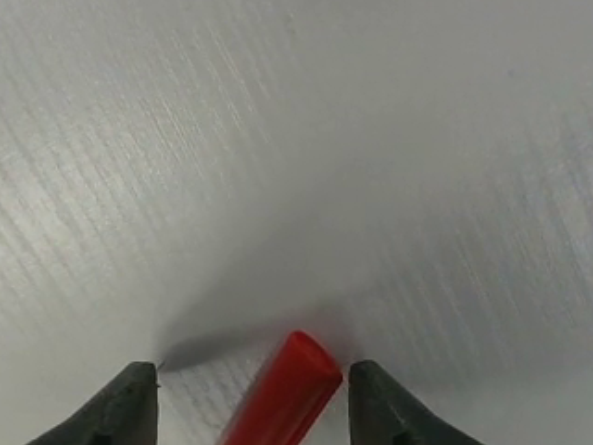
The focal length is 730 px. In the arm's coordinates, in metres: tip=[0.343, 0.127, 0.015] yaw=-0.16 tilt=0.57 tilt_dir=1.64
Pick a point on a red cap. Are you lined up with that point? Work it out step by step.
Red cap: at (297, 382)
Going straight down, the gripper lands at: (253, 378)
Gap right in the image ≈ 0.010 m
Gap up in the image ≈ 0.002 m
Image right, in the arm's axes = (cos(yaw), sin(yaw)) = (cos(-0.16), sin(-0.16)) = (0.987, -0.159)
Image up, in the arm's axes = (-sin(yaw), cos(yaw)) = (0.159, 0.987)
Move = gap right × image right + gap up × image up = 0.010 × (0.987, -0.159) + 0.002 × (0.159, 0.987) = (0.010, 0.000) m
New position = tip + move = (0.343, 0.127) + (0.010, 0.000) = (0.353, 0.127) m
Distance to move = √(0.010² + 0.000²) = 0.010 m
Lined up (within 0.02 m)? 0.010 < 0.02, so yes
